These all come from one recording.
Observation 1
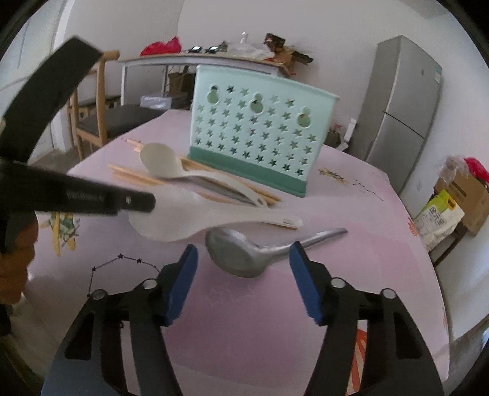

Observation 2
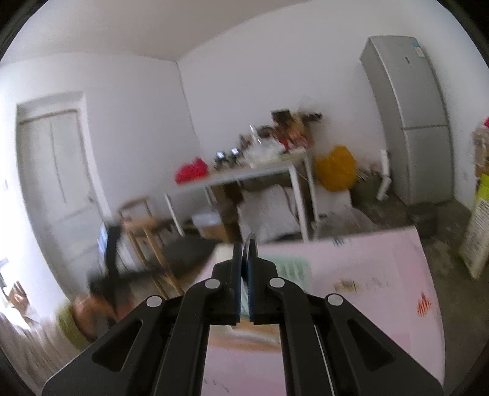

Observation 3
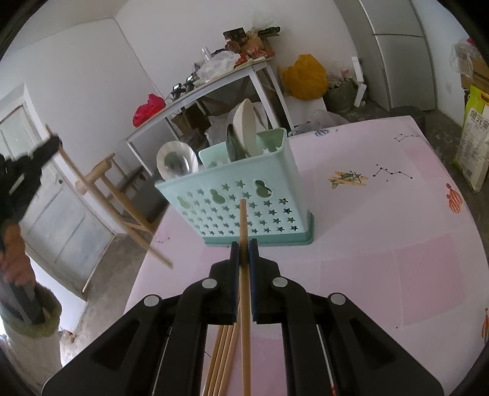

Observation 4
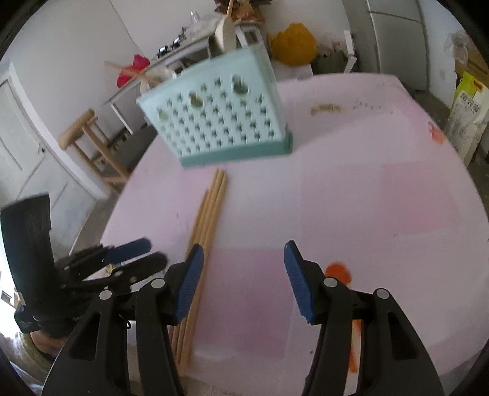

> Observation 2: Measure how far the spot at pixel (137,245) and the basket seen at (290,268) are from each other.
0.92 m.
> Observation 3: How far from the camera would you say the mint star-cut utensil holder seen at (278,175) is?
0.18 m.
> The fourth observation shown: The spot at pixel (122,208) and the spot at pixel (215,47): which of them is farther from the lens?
The spot at pixel (122,208).
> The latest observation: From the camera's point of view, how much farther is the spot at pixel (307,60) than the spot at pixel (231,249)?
1.03 m.
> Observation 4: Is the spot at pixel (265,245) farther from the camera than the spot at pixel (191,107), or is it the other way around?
The spot at pixel (191,107).
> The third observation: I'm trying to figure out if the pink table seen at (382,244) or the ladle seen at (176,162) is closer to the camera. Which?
The pink table.
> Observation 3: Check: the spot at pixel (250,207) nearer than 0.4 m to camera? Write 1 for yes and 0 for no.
1
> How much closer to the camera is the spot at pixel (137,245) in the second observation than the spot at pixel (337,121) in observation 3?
0.16 m.
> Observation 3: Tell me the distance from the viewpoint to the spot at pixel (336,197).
0.27 m.
